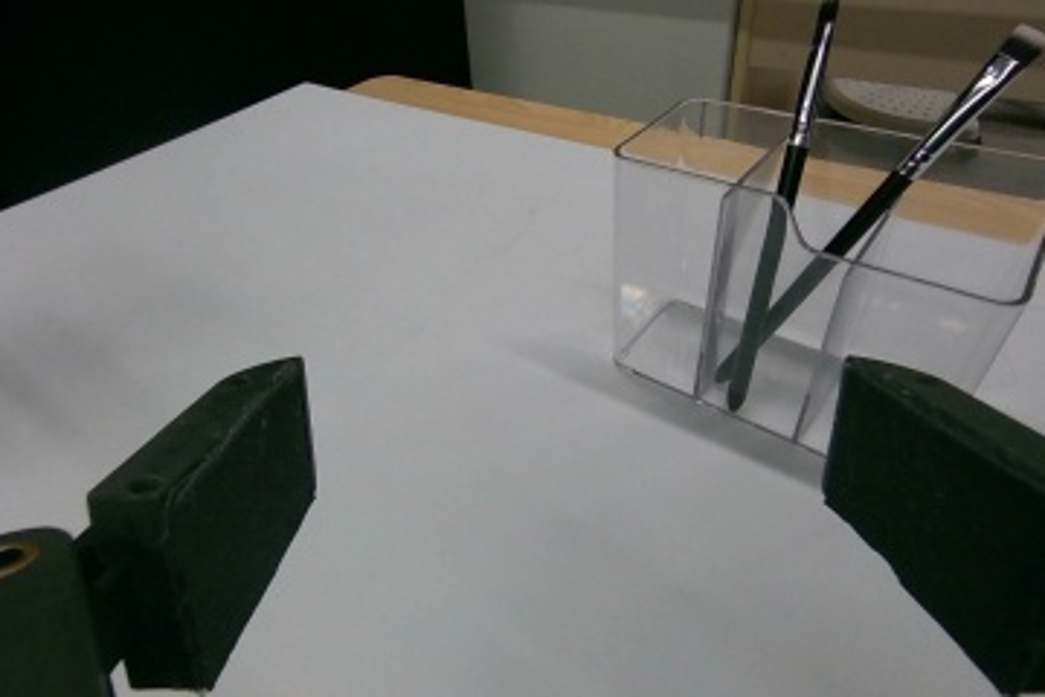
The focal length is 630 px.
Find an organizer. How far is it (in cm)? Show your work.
Location: (918, 300)
Edge pixels: (617, 250), (1014, 319)
Size in the image = sqrt((1014 - 617)^2 + (319 - 250)^2) = 403 px
Real size ≈ 12.4 cm
Distance = focal length * real size / size in the image = 630 * 12.4 / 403 = 19.4 cm
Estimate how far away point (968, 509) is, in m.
0.07
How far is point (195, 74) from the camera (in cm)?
128.0
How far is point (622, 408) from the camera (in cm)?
26.4
